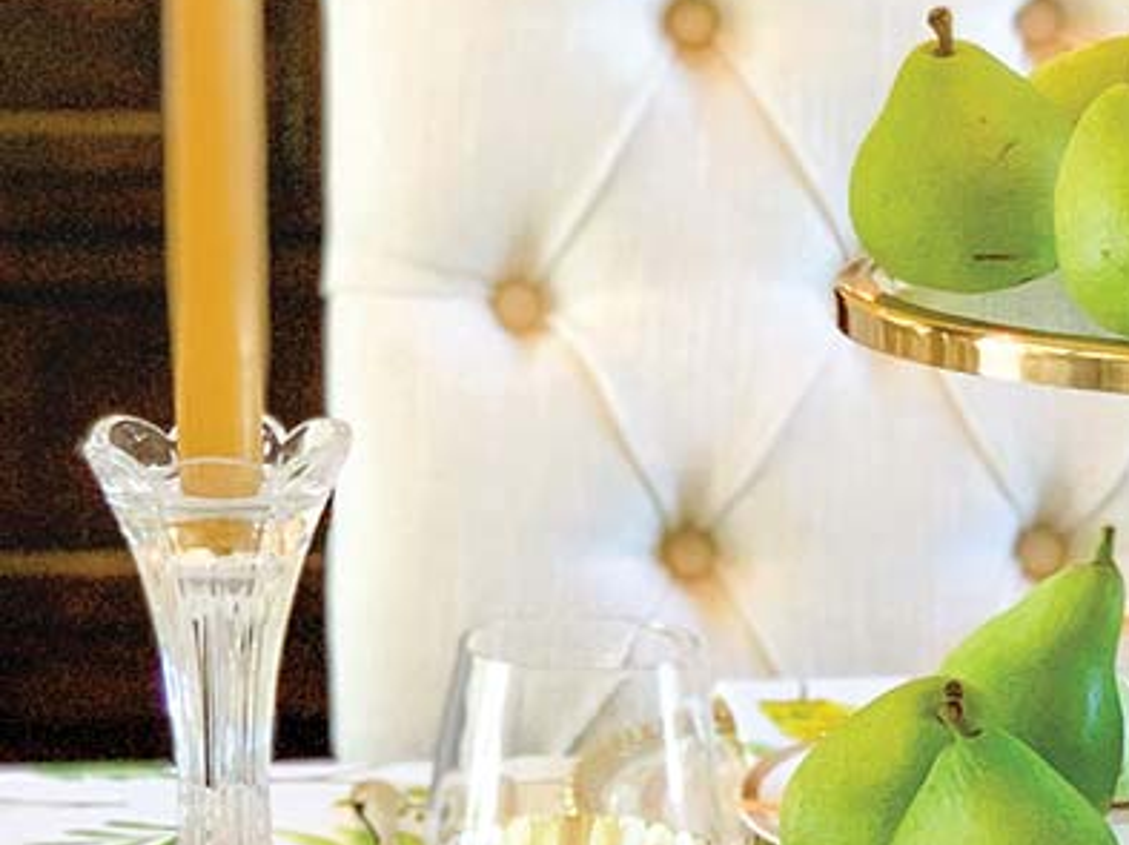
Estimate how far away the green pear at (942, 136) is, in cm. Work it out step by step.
Endpoints: (944, 10), (946, 296)
Actual size ~ 7.5 cm
Size in pixels = sqrt((946 - 944)**2 + (296 - 10)**2) = 286 px
Focal length ~ 7360 px
Distance from the camera = focal length * actual size / size in pixels = 7360 * 7.5 / 286 = 193.0 cm
